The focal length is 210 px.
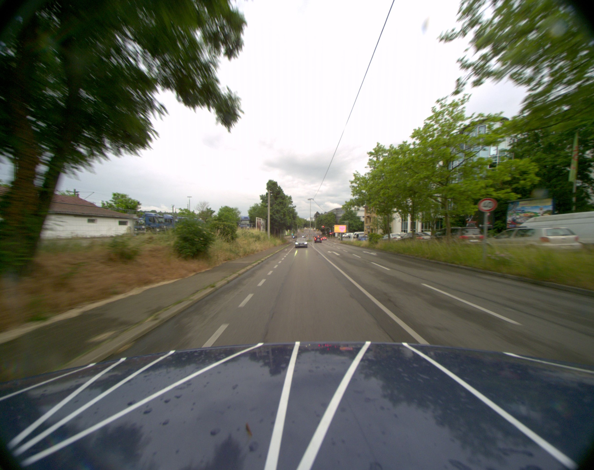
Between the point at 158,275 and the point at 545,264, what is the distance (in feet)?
42.2

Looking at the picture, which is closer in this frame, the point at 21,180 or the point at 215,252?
the point at 21,180

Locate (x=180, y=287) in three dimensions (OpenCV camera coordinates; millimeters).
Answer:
(-3834, 1622, 6800)

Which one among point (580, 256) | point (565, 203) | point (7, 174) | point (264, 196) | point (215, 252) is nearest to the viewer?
point (7, 174)

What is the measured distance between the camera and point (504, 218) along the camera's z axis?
2171 centimetres

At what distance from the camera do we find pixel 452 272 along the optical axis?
9687 millimetres

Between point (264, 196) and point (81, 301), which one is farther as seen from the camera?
point (264, 196)

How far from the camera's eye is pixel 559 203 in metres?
17.7

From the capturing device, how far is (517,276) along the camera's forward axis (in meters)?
7.45

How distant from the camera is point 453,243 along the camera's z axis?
43.1ft

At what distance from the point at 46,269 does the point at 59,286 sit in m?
0.91

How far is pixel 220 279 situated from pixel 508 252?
11.8 m

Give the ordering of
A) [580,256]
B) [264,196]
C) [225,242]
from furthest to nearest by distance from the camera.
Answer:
[264,196]
[225,242]
[580,256]

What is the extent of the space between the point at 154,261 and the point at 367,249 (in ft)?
77.9

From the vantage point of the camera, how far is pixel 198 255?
1038 cm

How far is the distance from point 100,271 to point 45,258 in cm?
117

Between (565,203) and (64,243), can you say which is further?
(565,203)

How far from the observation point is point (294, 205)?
63146 millimetres

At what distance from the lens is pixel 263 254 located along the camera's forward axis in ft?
62.5

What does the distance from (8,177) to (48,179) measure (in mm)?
558

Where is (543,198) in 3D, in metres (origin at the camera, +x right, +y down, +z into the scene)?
(21.87, -3.44, 18.61)

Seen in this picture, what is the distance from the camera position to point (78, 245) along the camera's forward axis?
712 centimetres

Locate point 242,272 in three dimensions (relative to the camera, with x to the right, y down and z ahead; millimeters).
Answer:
(-2547, 1619, 9567)
